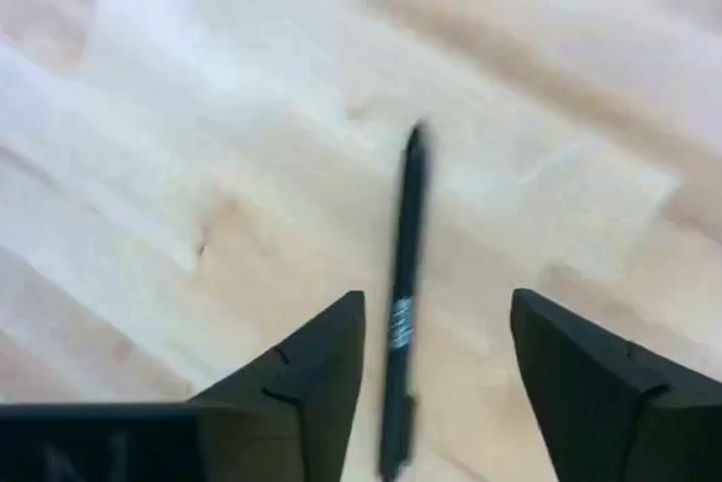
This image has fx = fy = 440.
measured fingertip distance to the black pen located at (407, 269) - 2.5 inches.
